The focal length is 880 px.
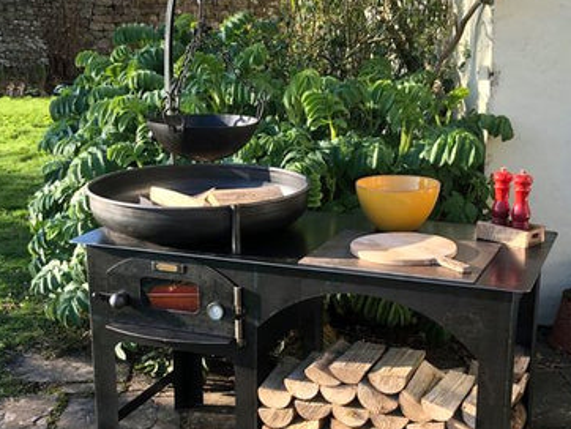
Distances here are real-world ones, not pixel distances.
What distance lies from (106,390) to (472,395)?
1160 millimetres

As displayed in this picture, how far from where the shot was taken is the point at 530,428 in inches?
120

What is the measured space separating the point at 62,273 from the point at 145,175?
0.94 metres

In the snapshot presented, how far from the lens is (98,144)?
394cm

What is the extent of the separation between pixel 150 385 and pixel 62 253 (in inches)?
32.4

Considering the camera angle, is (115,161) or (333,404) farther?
(115,161)

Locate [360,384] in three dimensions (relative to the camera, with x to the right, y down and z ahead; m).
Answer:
(0.22, 0.51, 2.61)

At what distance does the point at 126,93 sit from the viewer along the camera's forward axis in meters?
4.41

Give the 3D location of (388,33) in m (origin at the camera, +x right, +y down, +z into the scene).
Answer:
(0.62, -1.08, 5.30)

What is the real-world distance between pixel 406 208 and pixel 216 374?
1.32 metres

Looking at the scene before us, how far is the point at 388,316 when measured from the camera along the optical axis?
3911 millimetres

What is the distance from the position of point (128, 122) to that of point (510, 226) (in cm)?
190

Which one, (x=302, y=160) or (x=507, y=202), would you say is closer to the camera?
(x=507, y=202)

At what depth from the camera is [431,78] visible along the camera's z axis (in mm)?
4477

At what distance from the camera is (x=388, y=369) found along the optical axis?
260cm

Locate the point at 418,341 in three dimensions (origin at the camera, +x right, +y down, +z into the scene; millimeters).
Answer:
(614, 584, 4006)

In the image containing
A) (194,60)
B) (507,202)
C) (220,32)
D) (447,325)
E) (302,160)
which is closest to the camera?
(447,325)

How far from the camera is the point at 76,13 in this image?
1224 centimetres

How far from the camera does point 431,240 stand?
8.56ft

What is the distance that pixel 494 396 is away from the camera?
235 cm

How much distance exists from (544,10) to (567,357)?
157 cm

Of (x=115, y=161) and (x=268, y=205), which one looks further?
(x=115, y=161)

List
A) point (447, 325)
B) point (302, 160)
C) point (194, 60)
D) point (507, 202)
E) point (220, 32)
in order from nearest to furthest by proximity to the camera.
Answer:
point (447, 325) < point (507, 202) < point (302, 160) < point (194, 60) < point (220, 32)
